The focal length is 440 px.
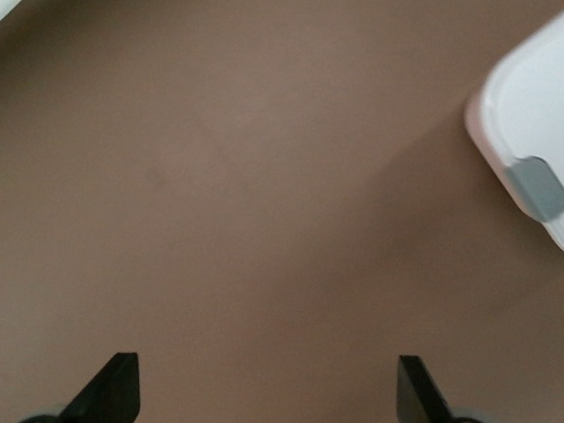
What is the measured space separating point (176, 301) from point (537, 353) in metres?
0.482

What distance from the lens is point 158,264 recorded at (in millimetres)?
594

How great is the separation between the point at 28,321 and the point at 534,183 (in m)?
0.659

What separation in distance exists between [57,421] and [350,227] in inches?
19.06

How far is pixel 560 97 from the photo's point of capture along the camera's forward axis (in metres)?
0.407

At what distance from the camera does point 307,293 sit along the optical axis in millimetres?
582

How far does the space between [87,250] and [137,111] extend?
199 millimetres

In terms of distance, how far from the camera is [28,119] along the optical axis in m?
0.584

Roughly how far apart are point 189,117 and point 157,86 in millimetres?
57

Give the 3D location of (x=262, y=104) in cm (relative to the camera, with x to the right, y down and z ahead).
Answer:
(-2.4, -13.8, 56.5)

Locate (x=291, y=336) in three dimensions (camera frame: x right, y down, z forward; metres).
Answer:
(0.013, 0.167, 0.590)

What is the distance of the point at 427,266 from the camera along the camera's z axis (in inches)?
22.21

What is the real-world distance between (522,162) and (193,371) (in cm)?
48.4

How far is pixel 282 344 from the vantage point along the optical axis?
0.592 m

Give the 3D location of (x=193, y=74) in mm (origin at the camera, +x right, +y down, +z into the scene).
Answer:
(-114, -178, 567)

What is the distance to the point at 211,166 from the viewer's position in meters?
0.577

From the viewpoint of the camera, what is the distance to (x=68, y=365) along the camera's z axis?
0.619 meters

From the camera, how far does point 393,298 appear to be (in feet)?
1.883
